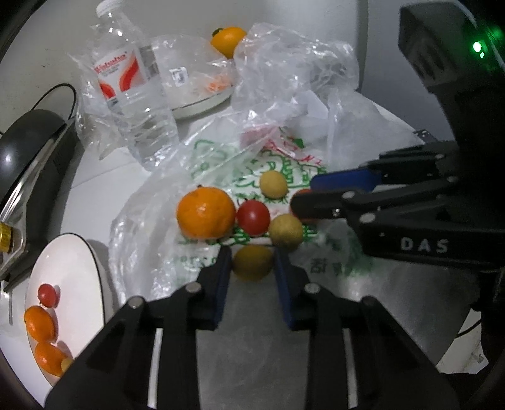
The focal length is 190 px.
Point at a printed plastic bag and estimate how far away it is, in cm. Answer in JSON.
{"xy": [284, 157], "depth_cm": 19.5}
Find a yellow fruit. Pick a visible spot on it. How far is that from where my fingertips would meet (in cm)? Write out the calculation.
Where the fingertips would meet: pixel (250, 254), depth ≈ 13.1 cm
Yellow fruit: pixel (252, 262), depth ≈ 11.3 cm
Forward = object depth - fingertip depth = 11.3 - 13.1 = -1.8 cm
Right of the fingertips ≈ 0.1 cm
Down from the fingertips ≈ 0.1 cm
Straight-line distance = sqrt(forward^2 + right^2 + down^2) = sqrt((-1.8)^2 + 0.1^2 + 0.1^2) = 1.8 cm
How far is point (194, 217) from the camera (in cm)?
12.7
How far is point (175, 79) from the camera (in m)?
0.242
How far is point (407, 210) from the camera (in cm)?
5.8
